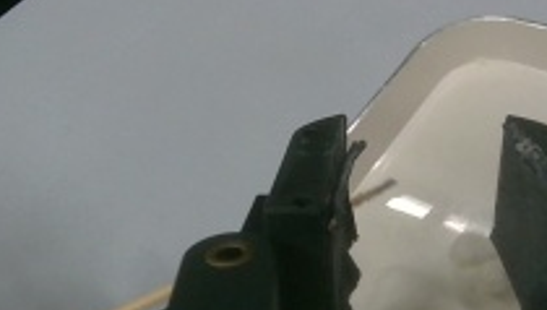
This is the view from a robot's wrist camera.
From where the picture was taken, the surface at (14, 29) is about 41.3 centimetres away.
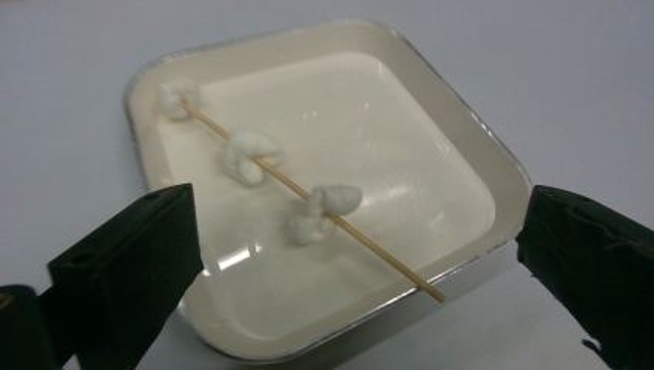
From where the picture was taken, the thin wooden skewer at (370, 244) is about 13.6 centimetres away.
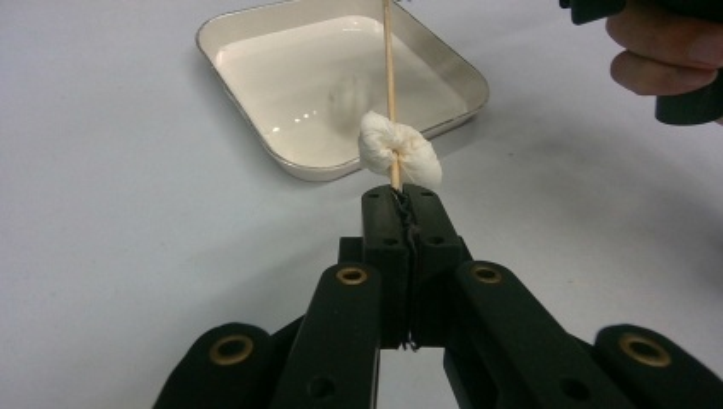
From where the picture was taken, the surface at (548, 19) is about 33.6 centimetres away.
